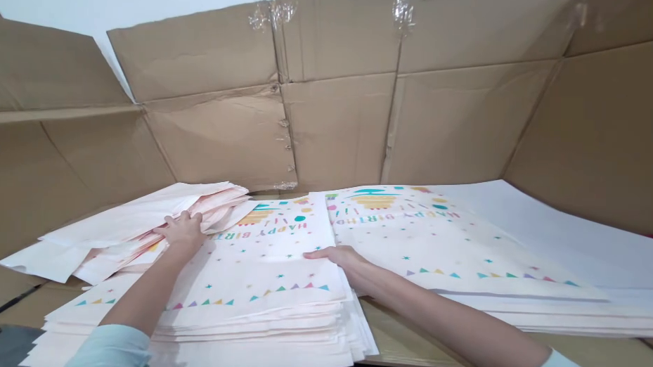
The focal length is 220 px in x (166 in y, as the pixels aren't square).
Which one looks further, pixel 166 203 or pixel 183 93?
pixel 183 93

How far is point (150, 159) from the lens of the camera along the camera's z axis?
64.4cm

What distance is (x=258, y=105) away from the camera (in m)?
0.616

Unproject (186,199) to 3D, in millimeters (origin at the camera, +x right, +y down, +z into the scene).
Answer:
(-366, 56, 514)

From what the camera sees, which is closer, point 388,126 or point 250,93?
point 250,93

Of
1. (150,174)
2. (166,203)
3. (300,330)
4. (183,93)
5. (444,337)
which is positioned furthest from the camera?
(150,174)

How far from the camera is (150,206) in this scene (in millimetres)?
483

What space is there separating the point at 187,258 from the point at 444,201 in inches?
25.11

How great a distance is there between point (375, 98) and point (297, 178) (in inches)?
15.08

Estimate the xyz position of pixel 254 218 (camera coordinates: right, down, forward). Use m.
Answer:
(-0.199, 0.127, 0.576)

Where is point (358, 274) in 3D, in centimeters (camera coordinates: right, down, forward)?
(4.1, 16.6, 30.9)

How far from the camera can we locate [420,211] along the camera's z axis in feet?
1.961

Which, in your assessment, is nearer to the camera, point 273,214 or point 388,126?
point 273,214

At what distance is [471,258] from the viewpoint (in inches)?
15.86

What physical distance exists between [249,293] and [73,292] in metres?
0.361

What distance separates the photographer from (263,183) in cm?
74.9

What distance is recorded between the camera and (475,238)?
18.49 inches

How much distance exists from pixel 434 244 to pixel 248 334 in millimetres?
365

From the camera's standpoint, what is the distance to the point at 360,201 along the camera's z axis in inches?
27.26

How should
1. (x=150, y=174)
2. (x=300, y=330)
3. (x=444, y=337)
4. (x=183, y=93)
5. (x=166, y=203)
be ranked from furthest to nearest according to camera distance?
(x=150, y=174)
(x=183, y=93)
(x=166, y=203)
(x=444, y=337)
(x=300, y=330)

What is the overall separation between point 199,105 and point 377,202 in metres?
0.645

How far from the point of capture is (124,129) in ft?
1.816

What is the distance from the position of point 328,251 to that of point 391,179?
1.661 feet
